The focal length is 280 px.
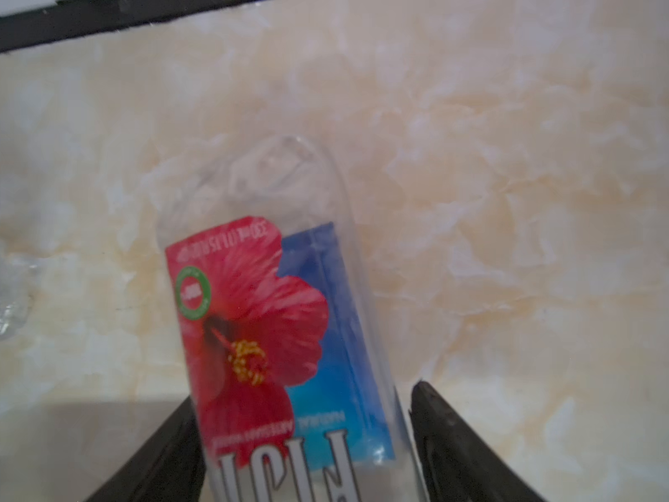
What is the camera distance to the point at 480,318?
4.78 inches

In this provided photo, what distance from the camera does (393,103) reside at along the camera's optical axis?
0.124m

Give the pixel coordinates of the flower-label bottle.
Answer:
(268, 325)

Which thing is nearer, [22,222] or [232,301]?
[232,301]

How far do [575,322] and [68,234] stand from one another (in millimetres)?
225

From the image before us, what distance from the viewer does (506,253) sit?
0.122 m

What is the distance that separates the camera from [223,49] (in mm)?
126

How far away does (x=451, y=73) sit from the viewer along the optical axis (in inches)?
4.88

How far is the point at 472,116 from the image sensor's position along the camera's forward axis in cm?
12.3

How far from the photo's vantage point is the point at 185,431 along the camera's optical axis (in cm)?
7.5

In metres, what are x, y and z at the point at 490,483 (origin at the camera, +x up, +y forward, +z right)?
(-0.043, 0.061, 0.031)

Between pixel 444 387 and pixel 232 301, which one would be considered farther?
pixel 444 387

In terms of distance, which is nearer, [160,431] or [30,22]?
[160,431]

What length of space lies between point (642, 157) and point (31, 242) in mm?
272

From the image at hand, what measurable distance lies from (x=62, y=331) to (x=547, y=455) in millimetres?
214

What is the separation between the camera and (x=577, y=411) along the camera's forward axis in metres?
0.120

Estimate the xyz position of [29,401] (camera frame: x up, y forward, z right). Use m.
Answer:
(-0.067, 0.123, -0.143)

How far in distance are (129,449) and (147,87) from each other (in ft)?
0.517
